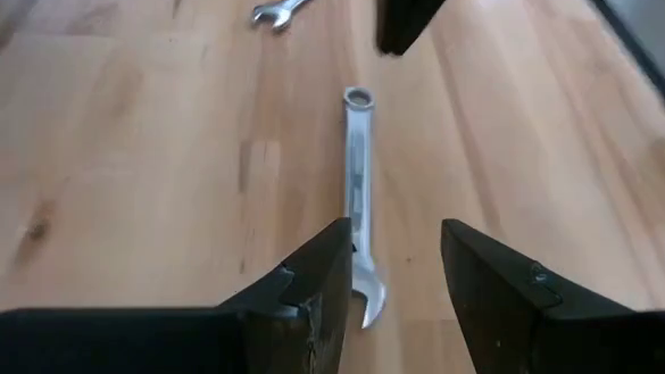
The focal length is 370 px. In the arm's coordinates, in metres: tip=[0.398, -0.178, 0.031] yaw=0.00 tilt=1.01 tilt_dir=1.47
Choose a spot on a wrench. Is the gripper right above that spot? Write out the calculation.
Wrench: pixel (360, 197)
Going straight down, the gripper lands at: (380, 280)
Gap right in the picture: about -0.008 m
Gap up in the picture: about 0.036 m
Picture right, in the arm's axes = (cos(yaw), sin(yaw)) = (cos(0.00), sin(0.00)) = (1.000, 0.000)
Picture up, in the arm's axes = (-sin(yaw), cos(yaw)) = (0.000, 1.000)
Move = gap right * picture right + gap up * picture up = -0.008 * (1.000, 0.000) + 0.036 * (0.000, 1.000) = (-0.008, 0.036) m
Goal = tip + move = (0.398, -0.178) + (-0.008, 0.036) = (0.390, -0.142) m
Distance to move = sqrt((-0.008)^2 + 0.036^2) = 0.037 m
Lined up (within 0.02 m)? 0.037 >= 0.02, so no
